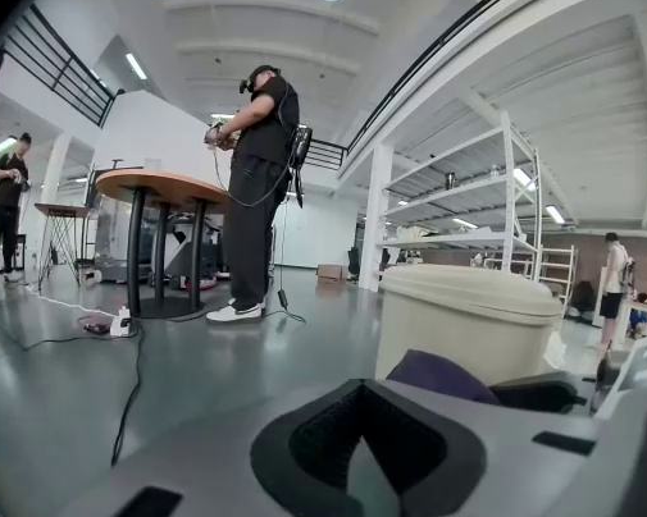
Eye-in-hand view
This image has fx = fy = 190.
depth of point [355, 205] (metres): 6.1
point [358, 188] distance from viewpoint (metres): 5.1
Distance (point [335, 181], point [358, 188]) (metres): 0.7
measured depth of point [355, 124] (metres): 5.5
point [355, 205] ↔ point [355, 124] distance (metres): 2.6
